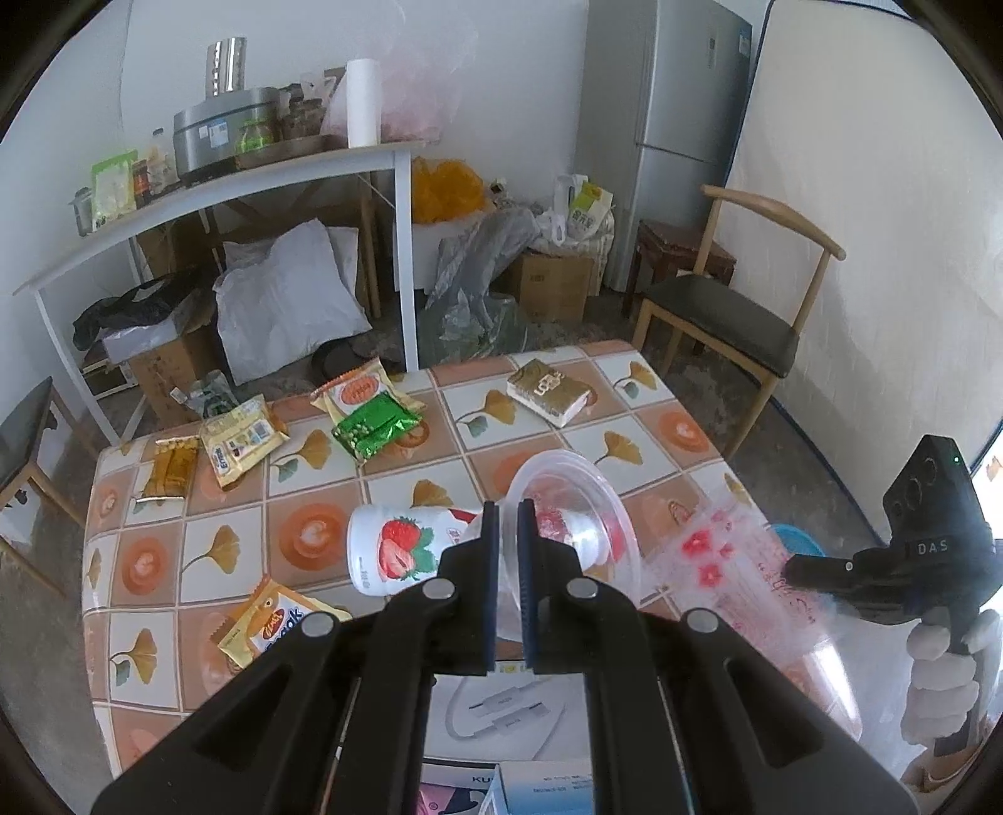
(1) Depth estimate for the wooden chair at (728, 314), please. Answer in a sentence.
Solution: The wooden chair at (728, 314) appears at a camera distance of 82.4 centimeters.
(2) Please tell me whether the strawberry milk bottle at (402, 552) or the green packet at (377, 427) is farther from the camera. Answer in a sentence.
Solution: Depth comparison of the strawberry milk bottle at (402, 552) and the green packet at (377, 427): the farther is the green packet.
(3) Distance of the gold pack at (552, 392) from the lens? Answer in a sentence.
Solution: Relative to the camera, the gold pack at (552, 392) sits at a depth of 40.5 centimeters.
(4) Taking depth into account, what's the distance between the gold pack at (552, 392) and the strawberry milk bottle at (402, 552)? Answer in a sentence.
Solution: The distance of the gold pack at (552, 392) from the strawberry milk bottle at (402, 552) is about 24.1 centimeters.
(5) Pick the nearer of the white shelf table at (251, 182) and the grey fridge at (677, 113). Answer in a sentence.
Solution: Of the white shelf table at (251, 182) and the grey fridge at (677, 113), the shallower in depth is the white shelf table.
